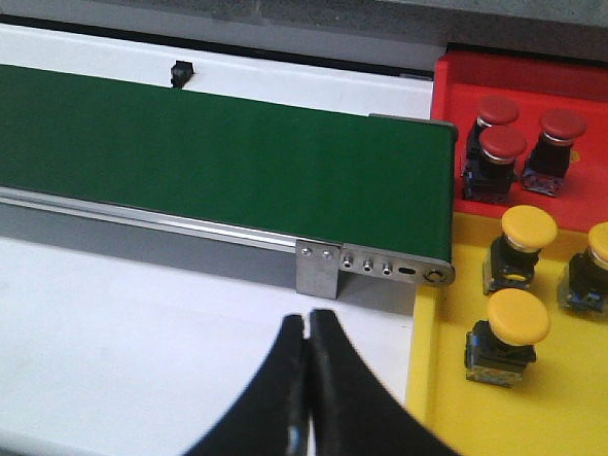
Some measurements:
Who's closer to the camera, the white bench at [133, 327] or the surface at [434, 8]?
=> Of the white bench at [133, 327] and the surface at [434, 8], the one in front from the camera's view is the white bench at [133, 327].
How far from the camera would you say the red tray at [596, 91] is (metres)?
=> The camera sees the red tray at [596, 91] at a depth of 0.566 metres.
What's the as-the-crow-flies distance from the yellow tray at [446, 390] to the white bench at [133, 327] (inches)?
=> Straight-line distance, the yellow tray at [446, 390] to the white bench at [133, 327]: 9.4 inches.
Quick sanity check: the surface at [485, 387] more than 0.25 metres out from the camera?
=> Yes.
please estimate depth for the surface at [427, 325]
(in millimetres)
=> The surface at [427, 325] appears at a camera distance of 364 millimetres.
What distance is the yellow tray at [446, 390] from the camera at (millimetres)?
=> The distance from the camera to the yellow tray at [446, 390] is 364 millimetres.
